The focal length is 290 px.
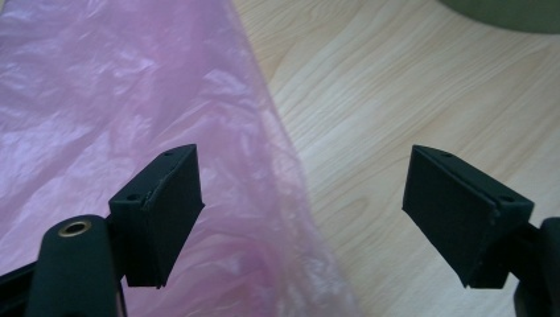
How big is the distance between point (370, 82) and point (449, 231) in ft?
0.500

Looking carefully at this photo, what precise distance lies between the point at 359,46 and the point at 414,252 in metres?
0.164

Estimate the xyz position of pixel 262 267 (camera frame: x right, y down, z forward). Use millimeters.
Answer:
(-9, 56, 148)

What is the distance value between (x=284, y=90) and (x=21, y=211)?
185mm

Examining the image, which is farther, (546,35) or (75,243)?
(546,35)

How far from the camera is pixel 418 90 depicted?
0.667 ft

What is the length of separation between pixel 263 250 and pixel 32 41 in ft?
0.958

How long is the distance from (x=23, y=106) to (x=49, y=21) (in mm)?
110

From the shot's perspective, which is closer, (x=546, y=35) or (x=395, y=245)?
(x=395, y=245)

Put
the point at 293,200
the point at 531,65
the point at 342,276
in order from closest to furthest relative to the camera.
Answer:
the point at 342,276
the point at 293,200
the point at 531,65

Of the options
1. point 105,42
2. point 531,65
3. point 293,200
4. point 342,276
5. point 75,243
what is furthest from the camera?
point 105,42

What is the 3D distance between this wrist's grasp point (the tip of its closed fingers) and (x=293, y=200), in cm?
5.5

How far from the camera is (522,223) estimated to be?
6.5cm

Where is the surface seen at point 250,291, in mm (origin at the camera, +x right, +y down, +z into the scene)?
(-15, 66, 142)

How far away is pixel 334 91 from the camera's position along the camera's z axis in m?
0.208

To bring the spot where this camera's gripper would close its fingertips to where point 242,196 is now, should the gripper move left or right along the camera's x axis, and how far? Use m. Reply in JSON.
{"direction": "left", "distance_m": 0.032}

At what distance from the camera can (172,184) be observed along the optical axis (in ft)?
0.266

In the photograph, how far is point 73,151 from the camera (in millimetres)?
196

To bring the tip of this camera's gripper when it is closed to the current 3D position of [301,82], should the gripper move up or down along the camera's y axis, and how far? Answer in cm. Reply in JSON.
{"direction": "up", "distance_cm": 6.5}

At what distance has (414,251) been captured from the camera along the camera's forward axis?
14.6 centimetres

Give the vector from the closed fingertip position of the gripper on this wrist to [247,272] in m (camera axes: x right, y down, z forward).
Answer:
(-0.026, 0.051, 0.033)

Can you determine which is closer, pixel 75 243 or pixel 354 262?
pixel 75 243

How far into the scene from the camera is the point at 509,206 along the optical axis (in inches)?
2.52

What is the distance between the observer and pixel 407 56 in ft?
0.730

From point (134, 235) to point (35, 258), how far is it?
0.138 meters

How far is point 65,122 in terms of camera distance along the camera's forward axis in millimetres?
210

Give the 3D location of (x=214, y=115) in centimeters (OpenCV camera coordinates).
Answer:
(-4.7, -3.1, 20.4)
